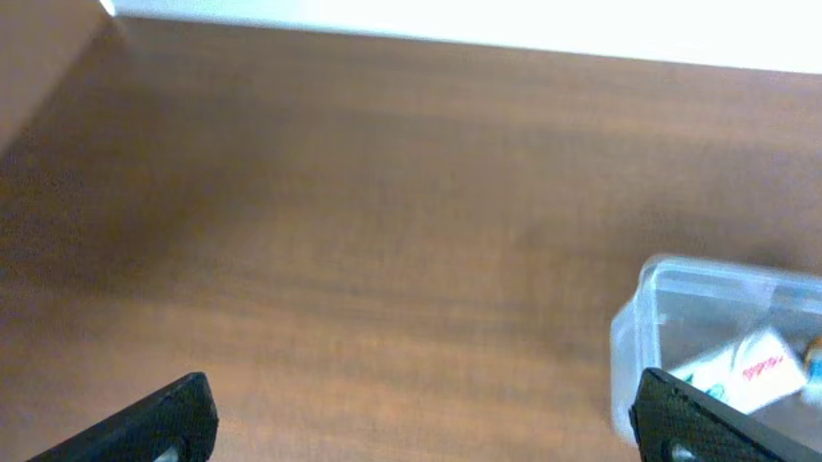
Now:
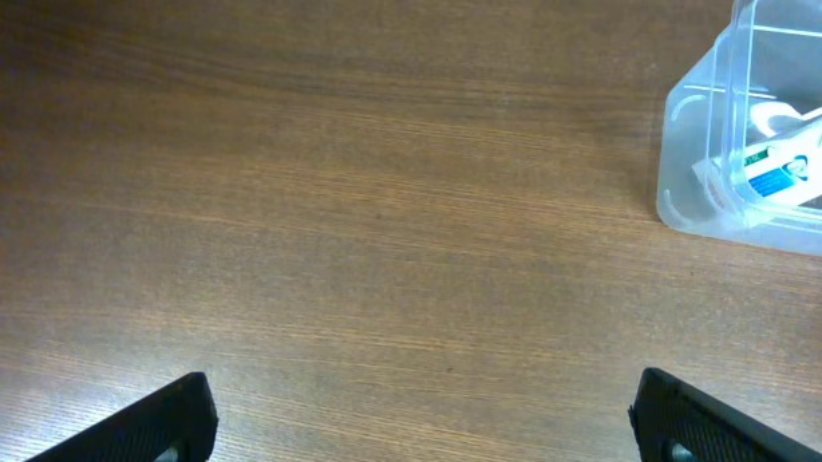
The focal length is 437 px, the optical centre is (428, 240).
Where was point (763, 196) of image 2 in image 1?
hidden
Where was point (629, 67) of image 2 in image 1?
[579, 298]
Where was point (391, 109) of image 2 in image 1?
[388, 331]
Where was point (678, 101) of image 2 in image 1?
[617, 331]
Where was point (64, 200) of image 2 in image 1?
[97, 406]
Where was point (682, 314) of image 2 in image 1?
out of view
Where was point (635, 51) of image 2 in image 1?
[582, 285]
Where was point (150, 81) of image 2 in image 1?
[191, 302]
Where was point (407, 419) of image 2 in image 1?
out of view
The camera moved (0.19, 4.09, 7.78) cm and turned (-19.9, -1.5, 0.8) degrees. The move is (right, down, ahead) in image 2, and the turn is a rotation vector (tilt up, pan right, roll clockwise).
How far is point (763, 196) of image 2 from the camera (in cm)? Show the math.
Same point in image 1: hidden, so can't triangulate
Depth by eye ≈ 27.7 cm
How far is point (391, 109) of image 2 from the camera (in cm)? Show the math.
Same point in image 1: (388, 331)
Lens distortion: small
Corrected for the turn = (388, 331) rotated by (19.9, 1.5, -0.8) degrees = (400, 178)
Disparity in y = 178 − 109 = 69 px
Pixels from centre = 178 − 240 = -62 px
Depth = (focal length × move down − pixels from centre × move ahead) ÷ disparity = (437 × 4.09 − (-62) × 7.78) ÷ 69 = (1787.33 − (-482.36)) ÷ 69 = 2269.69 ÷ 69 = 32.9 cm
